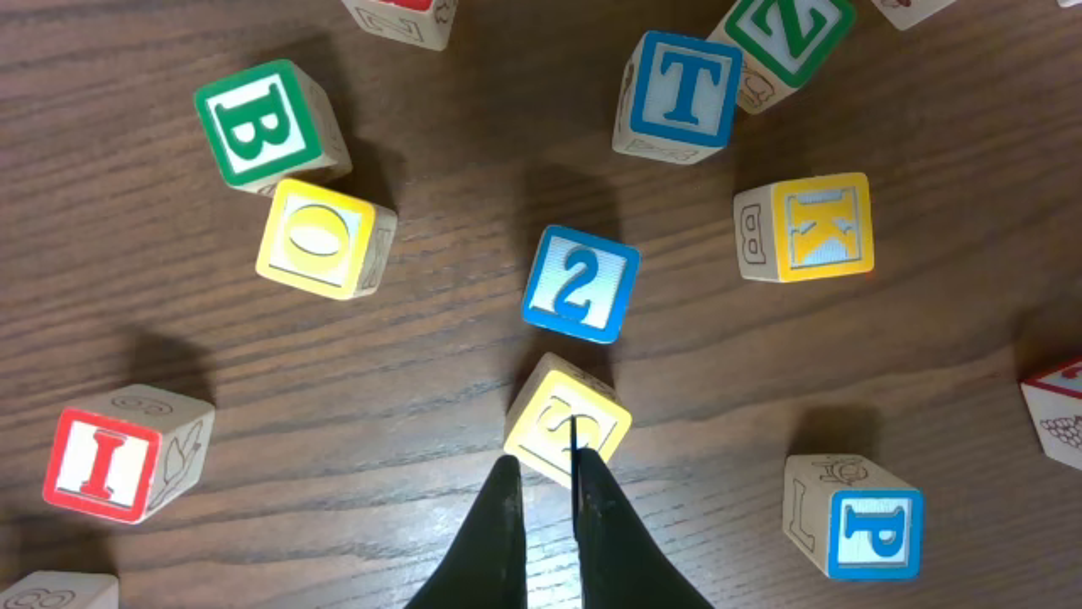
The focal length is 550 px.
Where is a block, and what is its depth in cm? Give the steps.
Position in the image: (132, 432)
Endpoints: (112, 518), (145, 387)
Apparent size = sqrt((145 - 112)**2 + (518 - 387)**2) = 135 px
Physical size ~ 4.2 cm
Depth = focal length * physical size / apparent size = 550 * 4.2 / 135 = 17.1 cm
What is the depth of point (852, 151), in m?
0.193
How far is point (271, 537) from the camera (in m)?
0.198
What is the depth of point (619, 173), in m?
0.191
